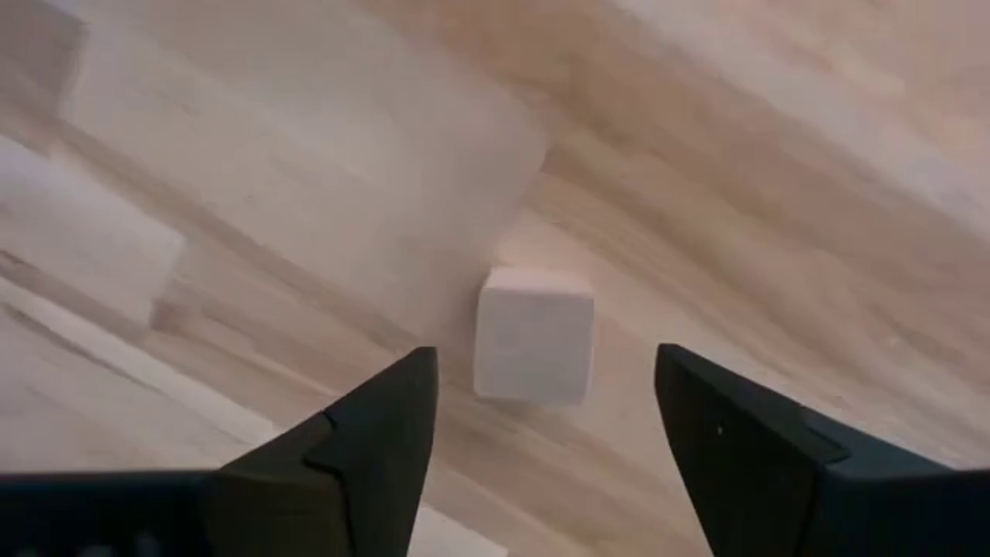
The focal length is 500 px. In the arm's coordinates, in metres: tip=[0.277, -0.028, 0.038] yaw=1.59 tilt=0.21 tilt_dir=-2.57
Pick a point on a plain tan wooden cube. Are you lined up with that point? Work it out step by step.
Plain tan wooden cube: at (534, 341)
Where the gripper would land: (553, 342)
Offset right in the image ≈ -0.005 m
Offset up in the image ≈ 0.000 m
Image right, in the arm's axes = (cos(yaw), sin(yaw)) = (cos(1.59), sin(1.59)) = (-0.019, 1.000)
Image up, in the arm's axes = (-sin(yaw), cos(yaw)) = (-1.000, -0.019)
Move = offset right × image right + offset up × image up = -0.005 × (-0.019, 1.000) + 0.000 × (-1.000, -0.019) = (0.000, -0.005) m
Goal = tip + move = (0.277, -0.028) + (0.000, -0.005) = (0.277, -0.033) m
Length of the move = √(0.000² + (-0.005)²) = 0.005 m
Lined up (within 0.02 m)? 0.005 < 0.02, so yes
